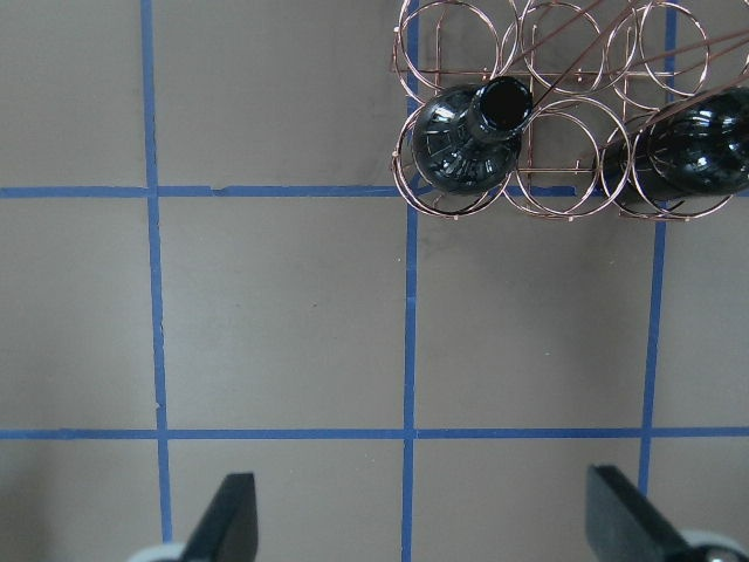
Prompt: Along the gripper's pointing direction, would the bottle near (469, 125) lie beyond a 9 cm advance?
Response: yep

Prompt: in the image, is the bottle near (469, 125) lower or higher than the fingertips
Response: In the image, the bottle near (469, 125) appears higher than the fingertips.

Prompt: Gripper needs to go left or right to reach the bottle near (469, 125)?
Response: Confirmed: right.

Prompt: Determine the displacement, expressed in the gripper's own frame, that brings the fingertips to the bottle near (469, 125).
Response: Move the gripper 3.5 cm to the right, 12.7 cm up and 13.1 cm forward.

